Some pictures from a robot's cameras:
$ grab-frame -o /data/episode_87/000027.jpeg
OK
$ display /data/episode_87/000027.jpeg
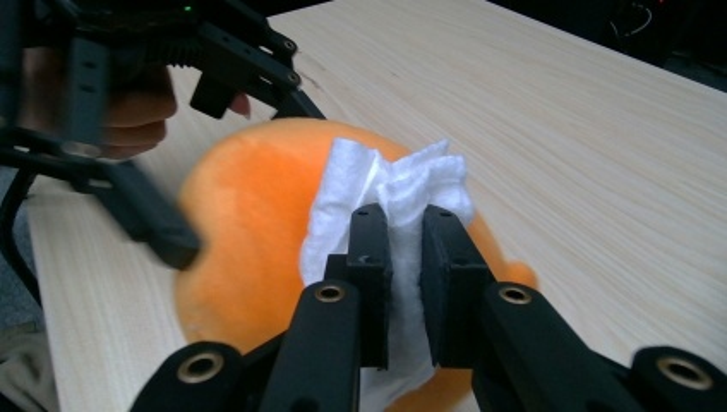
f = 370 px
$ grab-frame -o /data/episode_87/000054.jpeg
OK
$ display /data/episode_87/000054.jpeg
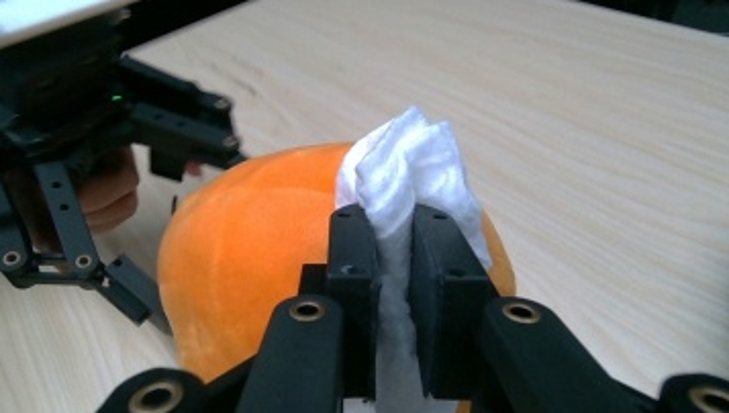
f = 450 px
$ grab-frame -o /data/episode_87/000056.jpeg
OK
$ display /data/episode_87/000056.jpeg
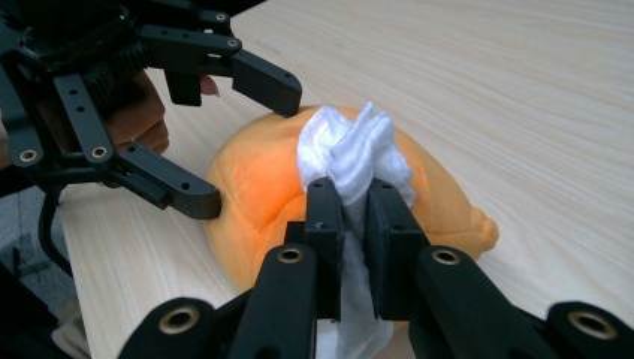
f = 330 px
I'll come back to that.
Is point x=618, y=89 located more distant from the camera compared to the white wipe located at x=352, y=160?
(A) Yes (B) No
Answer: (A)
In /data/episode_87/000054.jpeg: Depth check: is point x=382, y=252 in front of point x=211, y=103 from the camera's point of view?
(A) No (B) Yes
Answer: (B)
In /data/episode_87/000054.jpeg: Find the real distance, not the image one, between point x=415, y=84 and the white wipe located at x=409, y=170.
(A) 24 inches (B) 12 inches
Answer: (B)
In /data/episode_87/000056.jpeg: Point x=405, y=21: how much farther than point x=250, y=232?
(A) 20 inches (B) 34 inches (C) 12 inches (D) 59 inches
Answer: (C)
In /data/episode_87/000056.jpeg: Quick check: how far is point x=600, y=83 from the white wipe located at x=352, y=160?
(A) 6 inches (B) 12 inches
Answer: (B)
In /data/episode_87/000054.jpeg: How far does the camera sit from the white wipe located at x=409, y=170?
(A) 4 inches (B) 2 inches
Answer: (A)
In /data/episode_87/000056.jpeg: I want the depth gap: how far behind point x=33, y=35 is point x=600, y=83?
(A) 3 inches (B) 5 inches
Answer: (B)
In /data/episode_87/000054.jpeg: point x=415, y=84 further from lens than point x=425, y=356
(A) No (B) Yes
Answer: (B)
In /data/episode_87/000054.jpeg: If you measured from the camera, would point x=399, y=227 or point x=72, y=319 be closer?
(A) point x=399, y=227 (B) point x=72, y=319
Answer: (A)
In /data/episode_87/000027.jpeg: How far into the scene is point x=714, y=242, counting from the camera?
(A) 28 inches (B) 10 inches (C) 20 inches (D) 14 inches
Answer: (B)
